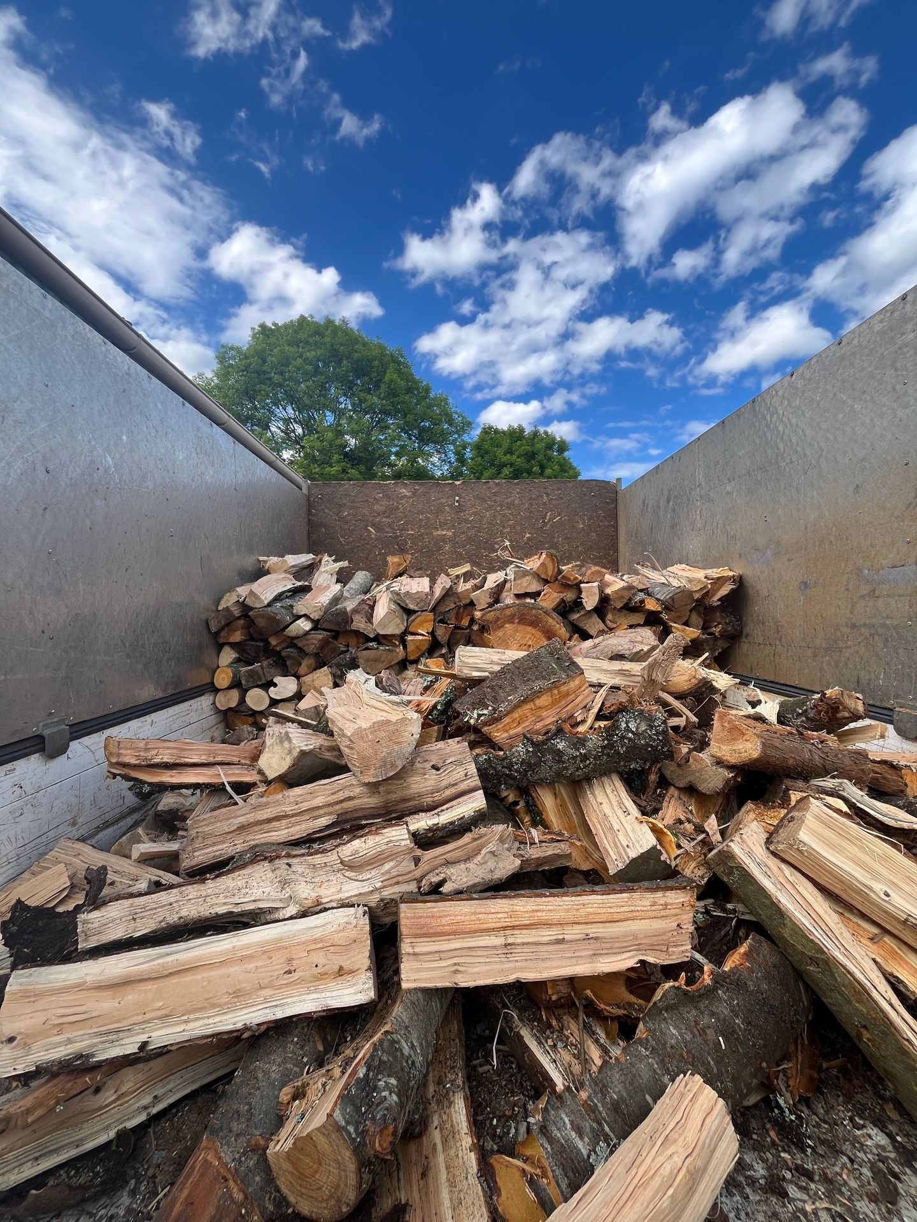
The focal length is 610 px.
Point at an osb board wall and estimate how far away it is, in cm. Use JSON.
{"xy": [463, 520], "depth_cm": 392.3}
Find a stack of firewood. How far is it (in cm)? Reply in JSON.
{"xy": [443, 621], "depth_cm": 245.1}
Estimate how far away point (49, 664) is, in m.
1.513
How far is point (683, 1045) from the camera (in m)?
1.013
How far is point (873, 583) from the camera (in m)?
1.736
